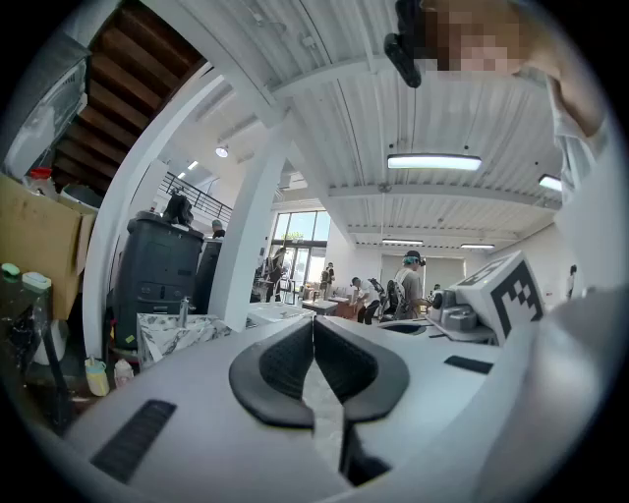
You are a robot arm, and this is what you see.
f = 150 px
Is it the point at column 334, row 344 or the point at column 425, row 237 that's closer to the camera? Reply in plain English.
Comparing the point at column 334, row 344 and the point at column 425, row 237, the smaller distance from the camera belongs to the point at column 334, row 344.
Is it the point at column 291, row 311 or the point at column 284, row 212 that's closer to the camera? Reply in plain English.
Comparing the point at column 291, row 311 and the point at column 284, row 212, the smaller distance from the camera belongs to the point at column 291, row 311.
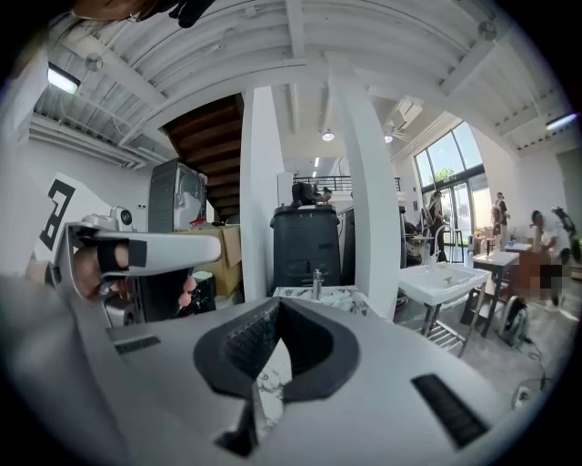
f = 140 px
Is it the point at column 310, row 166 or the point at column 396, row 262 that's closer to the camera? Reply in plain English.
Comparing the point at column 310, row 166 and the point at column 396, row 262, the smaller distance from the camera belongs to the point at column 396, row 262.
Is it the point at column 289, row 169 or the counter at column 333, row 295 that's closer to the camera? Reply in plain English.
Comparing the point at column 289, row 169 and the counter at column 333, row 295, the smaller distance from the camera belongs to the counter at column 333, row 295.
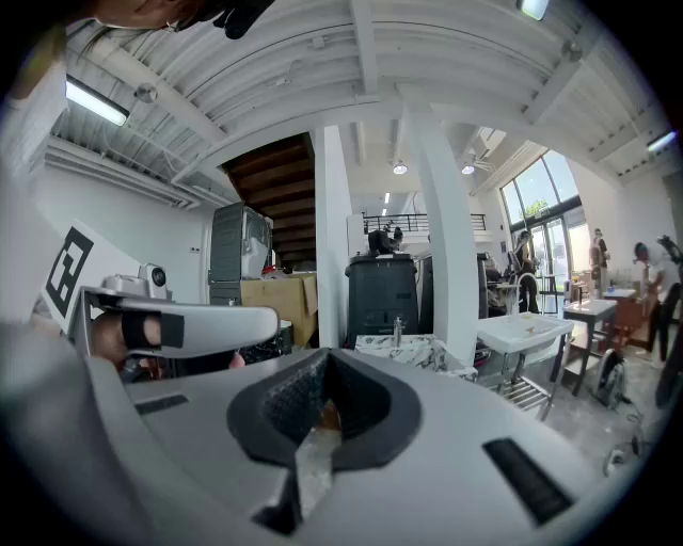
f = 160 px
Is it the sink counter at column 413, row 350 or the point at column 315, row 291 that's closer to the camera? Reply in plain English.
Comparing the sink counter at column 413, row 350 and the point at column 315, row 291, the smaller distance from the camera belongs to the sink counter at column 413, row 350.
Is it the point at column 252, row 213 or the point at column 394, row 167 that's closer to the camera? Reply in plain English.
Comparing the point at column 252, row 213 and the point at column 394, row 167, the smaller distance from the camera belongs to the point at column 252, row 213.
